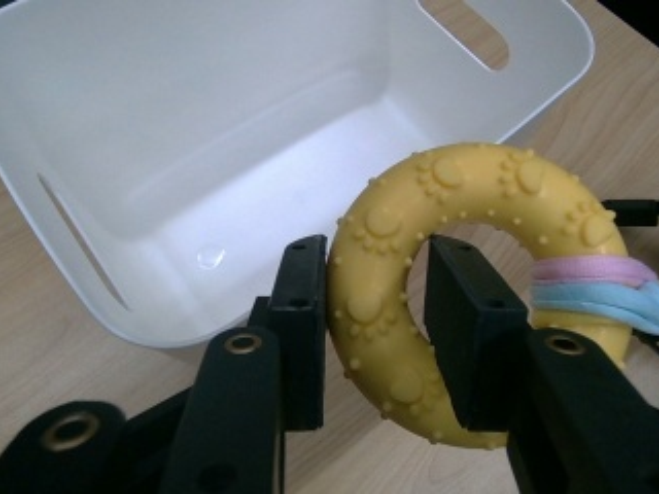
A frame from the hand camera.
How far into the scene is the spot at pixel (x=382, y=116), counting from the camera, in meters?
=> I'd estimate 0.364 m.
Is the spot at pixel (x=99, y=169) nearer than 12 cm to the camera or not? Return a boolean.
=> False
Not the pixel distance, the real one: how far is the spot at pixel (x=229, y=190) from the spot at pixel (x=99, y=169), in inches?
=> The distance is about 3.4 in.
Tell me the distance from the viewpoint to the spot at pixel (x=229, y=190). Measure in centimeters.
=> Approximately 33.0 cm.
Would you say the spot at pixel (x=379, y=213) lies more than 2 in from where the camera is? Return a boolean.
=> True
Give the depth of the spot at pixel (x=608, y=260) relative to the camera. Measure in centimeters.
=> Depth: 7.8 cm.
